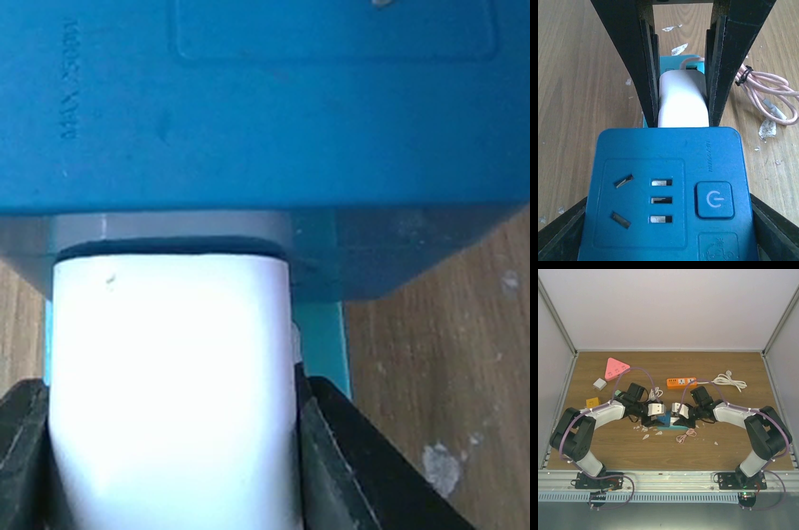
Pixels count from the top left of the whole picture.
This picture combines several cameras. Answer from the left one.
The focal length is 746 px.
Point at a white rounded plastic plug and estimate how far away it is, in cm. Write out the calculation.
Position in the image: (172, 430)
Opposite edges: (51, 445), (294, 432)
Size in pixels = √((294 − 51)² + (445 − 432)²) = 243 px
True size ≈ 2.5 cm
Distance = focal length × true size / size in pixels = 746 × 2.5 / 243 = 7.7 cm
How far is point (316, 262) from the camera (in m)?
0.084
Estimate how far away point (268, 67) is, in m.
0.069
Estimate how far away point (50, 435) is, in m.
0.077
